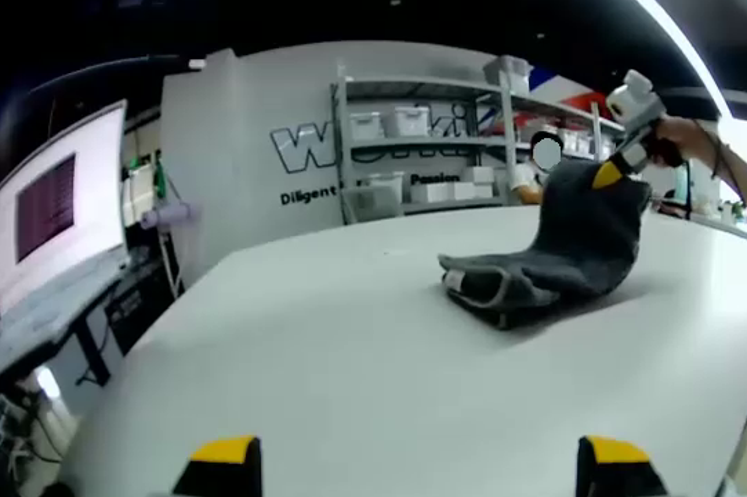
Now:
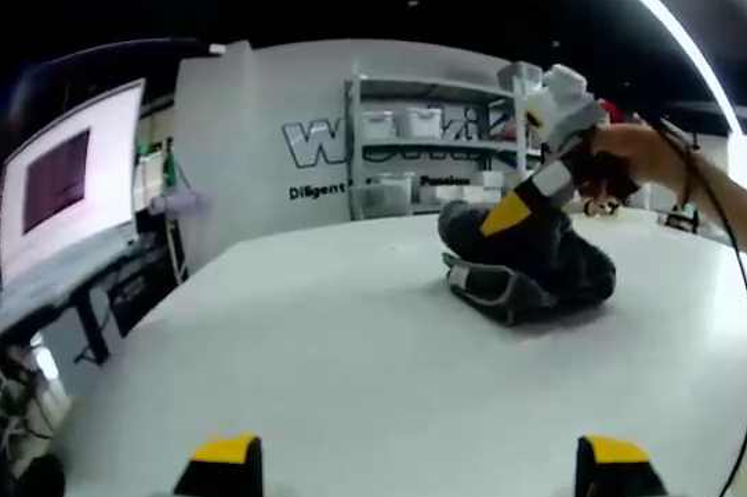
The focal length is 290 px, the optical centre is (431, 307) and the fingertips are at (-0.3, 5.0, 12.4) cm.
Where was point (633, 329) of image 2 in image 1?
[629, 323]
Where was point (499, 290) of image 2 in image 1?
[492, 292]
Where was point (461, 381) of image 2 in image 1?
[457, 388]
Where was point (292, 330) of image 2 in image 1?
[288, 344]
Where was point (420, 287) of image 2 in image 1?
[415, 292]
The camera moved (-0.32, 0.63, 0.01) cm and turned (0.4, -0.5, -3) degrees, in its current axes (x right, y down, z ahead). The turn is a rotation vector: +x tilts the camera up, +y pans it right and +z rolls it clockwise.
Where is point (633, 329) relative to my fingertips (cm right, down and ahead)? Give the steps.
Same point in image 1: (629, 323)
Lens distortion: too large to triangulate
Depth by eye ≈ 24.6 cm
Right of the camera ≈ 20.9 cm
Down from the camera ≈ 2.3 cm
Offset = (right, down, depth) − fingertips = (20.9, 2.3, 24.6) − (-0.3, 5.0, 12.4) = (21.2, -2.7, 12.2) cm
Between the fingers? no
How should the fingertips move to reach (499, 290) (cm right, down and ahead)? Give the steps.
Same point in image 1: (492, 292)
Lens distortion: small
Corrected for the turn = (492, 292) rotated by (-0.4, 0.5, 3) degrees = (495, 297)
Parallax in y = 297 − 290 = 7 px, too small to triangulate
Depth by eye ≈ 25.6 cm
Right of the camera = (x − centre x) × depth ÷ focal length = (499 − 431) × 25.6 ÷ 290 = 6.0 cm
Down from the camera = (y − centre y) × depth ÷ focal length = (290 − 307) × 25.6 ÷ 290 = -1.5 cm
Offset = (right, down, depth) − fingertips = (6.0, -1.5, 25.6) − (-0.3, 5.0, 12.4) = (6.3, -6.5, 13.2) cm
Between the fingers? no
